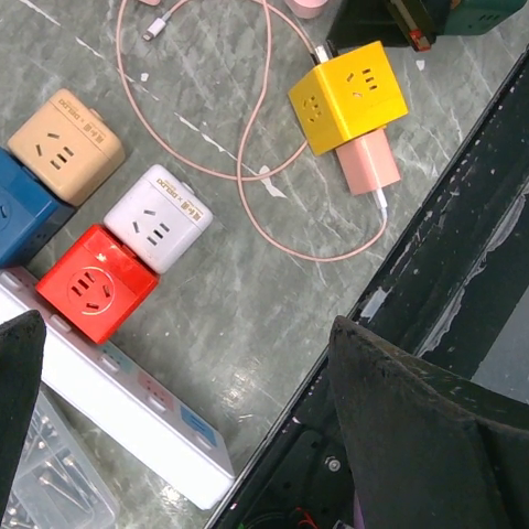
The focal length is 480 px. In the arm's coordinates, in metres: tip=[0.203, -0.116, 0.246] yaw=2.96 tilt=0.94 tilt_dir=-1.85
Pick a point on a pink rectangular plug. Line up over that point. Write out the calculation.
Pink rectangular plug: pixel (364, 154)
Going straight down, the gripper lands at: (161, 303)
Error right in the image ≈ 0.151 m
Error up in the image ≈ 0.115 m
Image right, in the arm's axes = (cos(yaw), sin(yaw)) = (cos(2.96), sin(2.96)) = (-0.984, 0.181)
Image up, in the arm's axes = (-sin(yaw), cos(yaw)) = (-0.181, -0.984)
Move = error right × image right + error up × image up = 0.151 × (-0.984, 0.181) + 0.115 × (-0.181, -0.984) = (-0.169, -0.086) m
Target = tip + move = (0.203, -0.116) + (-0.169, -0.086) = (0.034, -0.202) m
Length of the move = √((-0.169)² + (-0.086)²) = 0.190 m
Lined up before moving (within 0.02 m)? 0.190 ≥ 0.02, so no
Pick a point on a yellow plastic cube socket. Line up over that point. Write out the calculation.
Yellow plastic cube socket: pixel (348, 99)
Going straight down, the gripper lands at: (161, 303)
Error right in the image ≈ 0.131 m
Error up in the image ≈ 0.150 m
Image right, in the arm's axes = (cos(yaw), sin(yaw)) = (cos(2.96), sin(2.96)) = (-0.984, 0.181)
Image up, in the arm's axes = (-sin(yaw), cos(yaw)) = (-0.181, -0.984)
Move = error right × image right + error up × image up = 0.131 × (-0.984, 0.181) + 0.150 × (-0.181, -0.984) = (-0.156, -0.124) m
Target = tip + move = (0.203, -0.116) + (-0.156, -0.124) = (0.047, -0.240) m
Length of the move = √((-0.156)² + (-0.124)²) = 0.199 m
Lined up before moving (within 0.02 m)? 0.199 ≥ 0.02, so no
